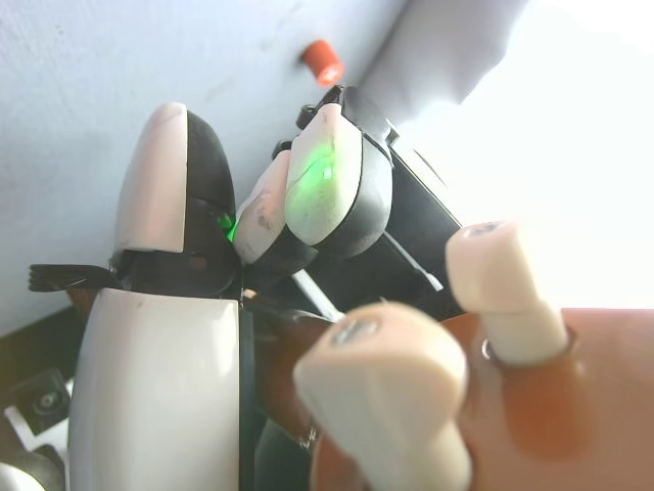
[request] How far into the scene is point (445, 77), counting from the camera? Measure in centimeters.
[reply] The camera is 37.1 centimeters from point (445, 77).
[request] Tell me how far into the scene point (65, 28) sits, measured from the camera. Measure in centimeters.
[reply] I'd estimate 19.2 centimeters.
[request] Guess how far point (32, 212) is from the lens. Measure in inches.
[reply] Around 12.4 inches.
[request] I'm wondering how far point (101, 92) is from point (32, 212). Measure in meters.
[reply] About 0.160 meters.
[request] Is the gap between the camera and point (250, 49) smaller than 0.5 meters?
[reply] yes
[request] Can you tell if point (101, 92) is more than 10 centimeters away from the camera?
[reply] yes
